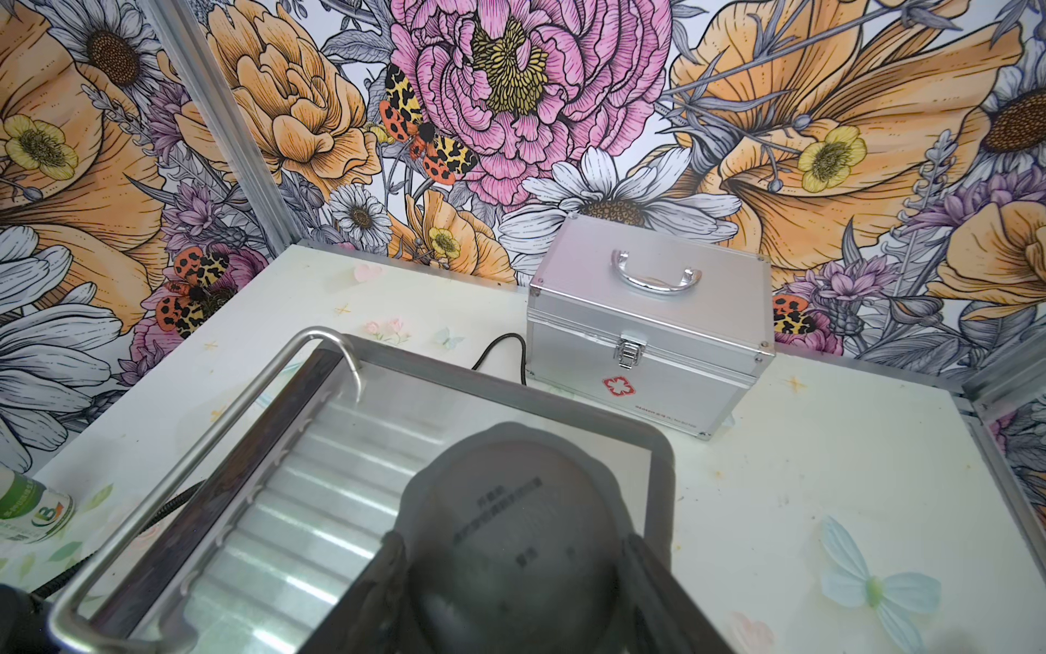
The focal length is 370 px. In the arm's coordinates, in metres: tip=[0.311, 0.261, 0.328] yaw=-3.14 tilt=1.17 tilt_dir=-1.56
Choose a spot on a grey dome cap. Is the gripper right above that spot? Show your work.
Grey dome cap: at (510, 509)
Where the gripper would land: (516, 551)
Gap right in the image ≈ -0.002 m
Gap up in the image ≈ 0.009 m
Image right, in the arm's axes = (cos(yaw), sin(yaw)) = (cos(-3.14), sin(-3.14)) = (-1.000, -0.002)
Image up, in the arm's axes = (-sin(yaw), cos(yaw)) = (0.002, -1.000)
Move = gap right × image right + gap up × image up = -0.002 × (-1.000, -0.002) + 0.009 × (0.002, -1.000) = (0.002, -0.009) m
Target = tip + move = (0.311, 0.261) + (0.002, -0.009) = (0.313, 0.252) m
Length of the move = √(0.002² + (-0.009)²) = 0.009 m
Lined up (within 0.02 m)? 0.009 < 0.02, so yes
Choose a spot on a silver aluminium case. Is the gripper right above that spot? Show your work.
Silver aluminium case: at (651, 327)
Where the gripper would land: (516, 551)
Gap right in the image ≈ 0.141 m
Gap up in the image ≈ 0.243 m
Image right, in the arm's axes = (cos(yaw), sin(yaw)) = (cos(-3.14), sin(-3.14)) = (-1.000, -0.002)
Image up, in the arm's axes = (-sin(yaw), cos(yaw)) = (0.002, -1.000)
Move = gap right × image right + gap up × image up = 0.141 × (-1.000, -0.002) + 0.243 × (0.002, -1.000) = (-0.141, -0.243) m
Target = tip + move = (0.311, 0.261) + (-0.141, -0.243) = (0.170, 0.018) m
Length of the move = √((-0.141)² + (-0.243)²) = 0.281 m
Lined up (within 0.02 m)? 0.281 ≥ 0.02, so no
